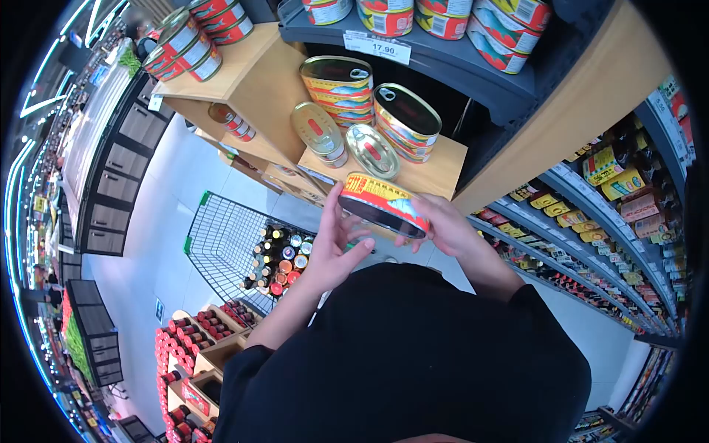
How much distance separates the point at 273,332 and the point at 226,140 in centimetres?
65.7

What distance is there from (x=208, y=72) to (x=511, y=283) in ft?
2.115

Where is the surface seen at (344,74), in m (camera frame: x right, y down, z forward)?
(-0.021, -0.260, 0.355)

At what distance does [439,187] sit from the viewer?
46.7 centimetres

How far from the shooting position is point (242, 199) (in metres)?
1.805

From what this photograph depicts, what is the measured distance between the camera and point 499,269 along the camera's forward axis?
0.309 m

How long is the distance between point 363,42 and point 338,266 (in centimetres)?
32.0

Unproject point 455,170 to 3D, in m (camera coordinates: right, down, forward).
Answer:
(0.221, -0.105, 0.466)

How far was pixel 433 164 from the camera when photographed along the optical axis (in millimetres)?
470

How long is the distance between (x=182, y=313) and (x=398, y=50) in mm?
1569

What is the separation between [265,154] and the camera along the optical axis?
2.116 ft

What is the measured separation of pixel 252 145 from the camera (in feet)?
2.128

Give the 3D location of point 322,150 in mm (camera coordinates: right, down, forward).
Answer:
(-65, -132, 428)

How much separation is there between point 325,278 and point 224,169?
7.397ft

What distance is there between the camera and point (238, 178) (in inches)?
75.55

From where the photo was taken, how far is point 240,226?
48.39 inches

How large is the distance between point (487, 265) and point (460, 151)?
27.9 cm

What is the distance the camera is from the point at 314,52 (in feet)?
1.309
